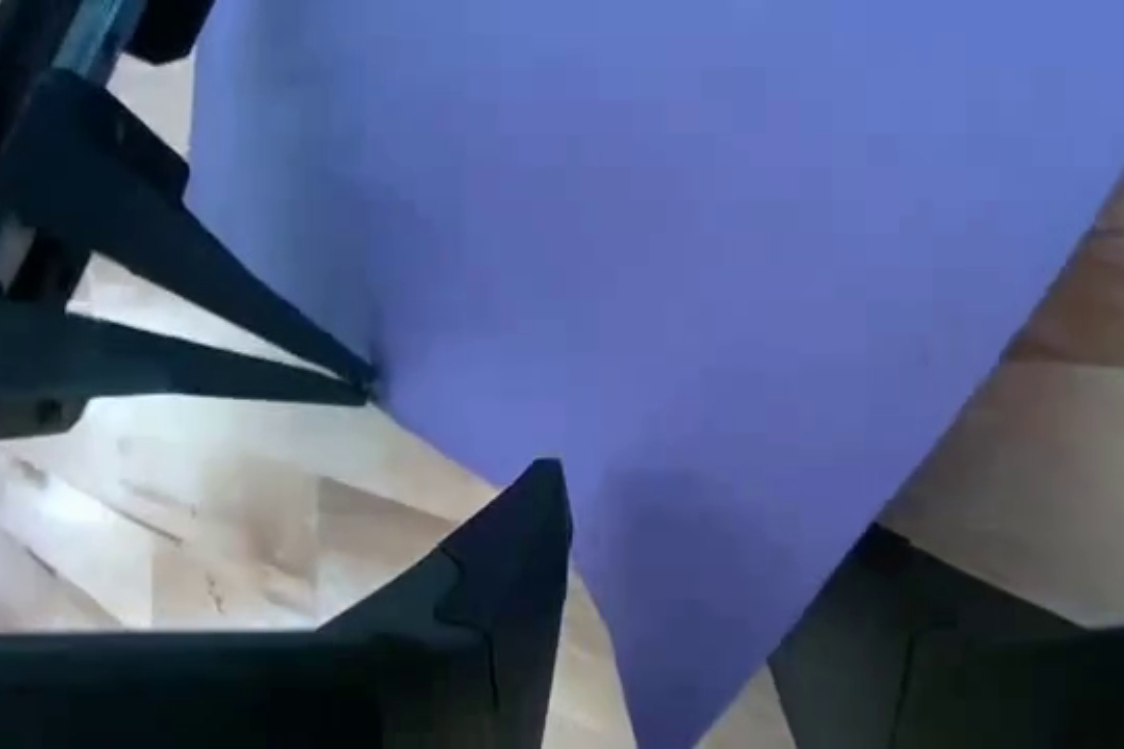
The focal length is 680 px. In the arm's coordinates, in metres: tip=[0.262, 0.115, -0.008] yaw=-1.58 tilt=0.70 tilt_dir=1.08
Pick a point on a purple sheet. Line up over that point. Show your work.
Purple sheet: at (685, 225)
Where the gripper would land: (669, 490)
Gap right in the picture ≈ 0.002 m
Gap up in the picture ≈ 0.043 m
Picture right, in the arm's axes = (cos(yaw), sin(yaw)) = (cos(-1.58), sin(-1.58)) = (-0.009, -1.000)
Picture up, in the arm's axes = (-sin(yaw), cos(yaw)) = (1.000, -0.009)
Move = gap right · picture right + gap up · picture up = 0.002 · (-0.009, -1.000) + 0.043 · (1.000, -0.009) = (0.043, -0.002) m
New position = tip + move = (0.262, 0.115) + (0.043, -0.002) = (0.305, 0.113) m
Distance to move = √(0.043² + (-0.002)²) = 0.043 m
Lined up before the move (within 0.02 m)? 0.043 ≥ 0.02, so no
